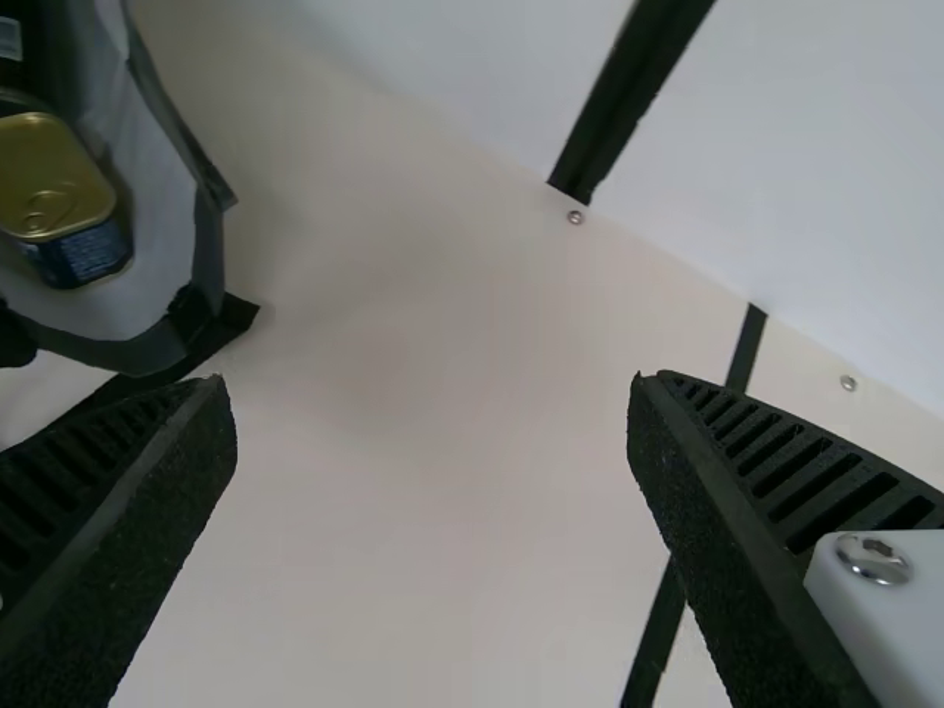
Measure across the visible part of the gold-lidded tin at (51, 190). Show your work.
Real span ≈ 10.5 cm
Edges: (28, 113), (80, 285)
Span in the image = sqrt((80 - 28)^2 + (285 - 113)^2) = 180 px
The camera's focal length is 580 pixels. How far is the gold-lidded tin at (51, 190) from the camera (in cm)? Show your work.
Distance from the camera = focal length * real span / span in the image = 580 * 10.5 / 180 = 33.8 cm
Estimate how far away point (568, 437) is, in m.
0.380
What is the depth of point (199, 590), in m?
0.291
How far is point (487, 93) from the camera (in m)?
0.444
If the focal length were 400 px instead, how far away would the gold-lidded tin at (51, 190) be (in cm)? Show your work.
Distance from the camera = focal length * real span / span in the image = 400 * 10.5 / 180 = 23.3 cm
